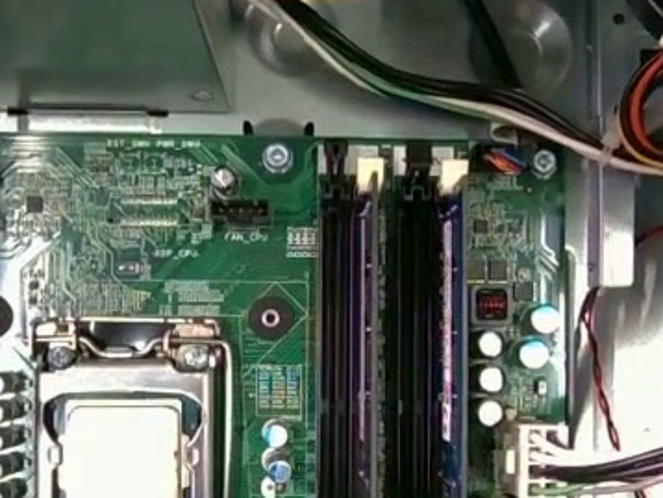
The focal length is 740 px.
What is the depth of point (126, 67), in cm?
17.7
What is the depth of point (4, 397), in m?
0.19
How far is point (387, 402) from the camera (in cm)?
19.5
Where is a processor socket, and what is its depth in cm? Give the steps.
Pixel: (121, 461)
Opposite edges: (62, 462), (180, 462)
Span in the image = 180 - 62 = 118 px
True span: about 3.1 cm
Depth = focal length * true span / span in the image = 740 * 3.1 / 118 = 19.4 cm
